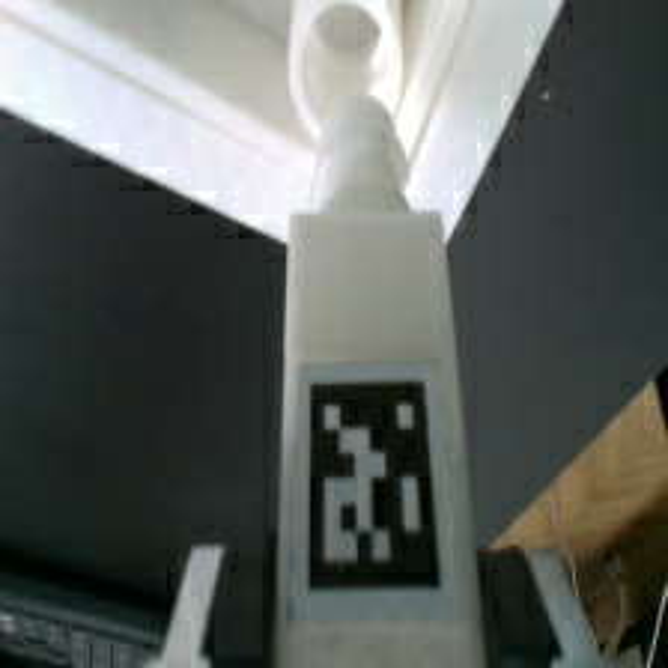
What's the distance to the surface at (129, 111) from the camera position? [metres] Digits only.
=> 0.144
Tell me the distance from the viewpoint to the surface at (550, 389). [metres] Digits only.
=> 0.256
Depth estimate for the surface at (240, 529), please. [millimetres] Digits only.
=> 355
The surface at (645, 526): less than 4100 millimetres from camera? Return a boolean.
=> True
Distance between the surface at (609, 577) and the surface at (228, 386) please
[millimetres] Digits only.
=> 2275
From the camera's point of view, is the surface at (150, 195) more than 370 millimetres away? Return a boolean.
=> False
